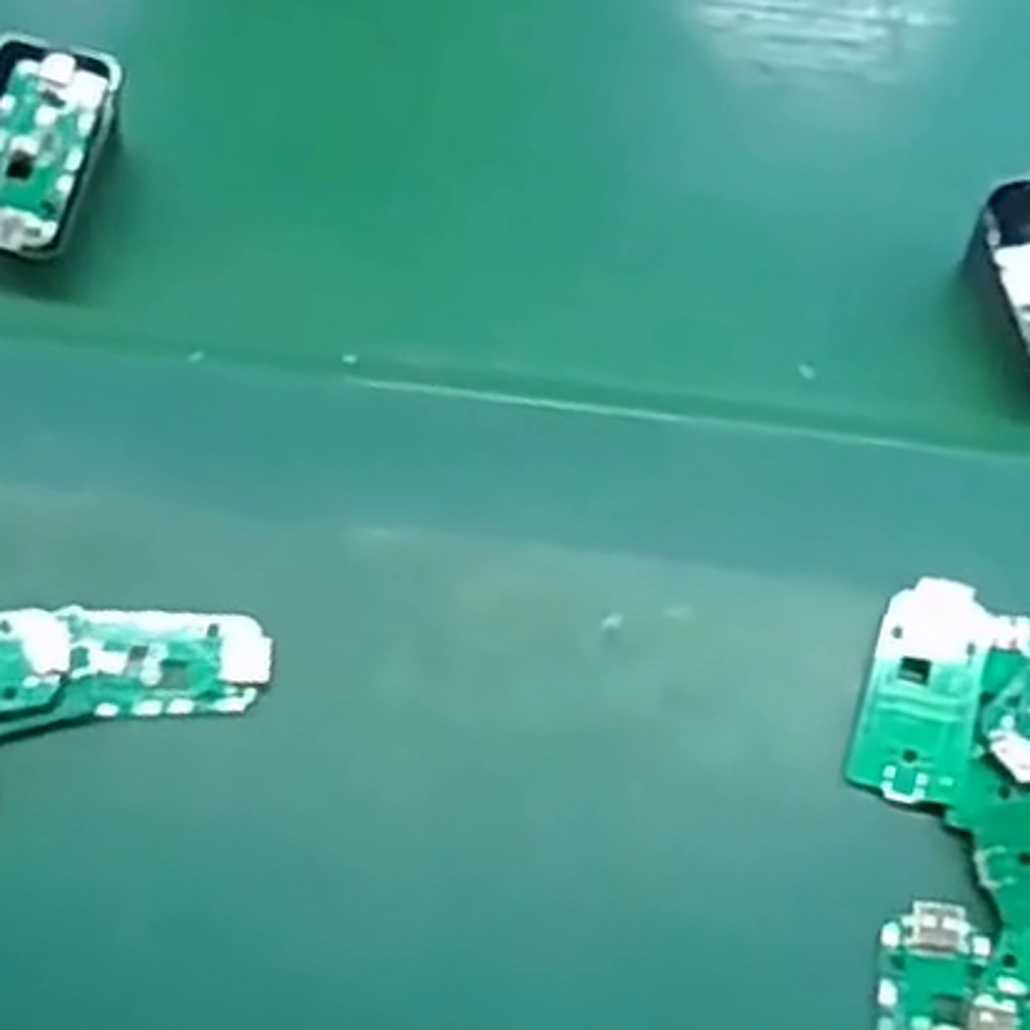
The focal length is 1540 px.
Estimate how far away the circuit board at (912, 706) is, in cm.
44.4
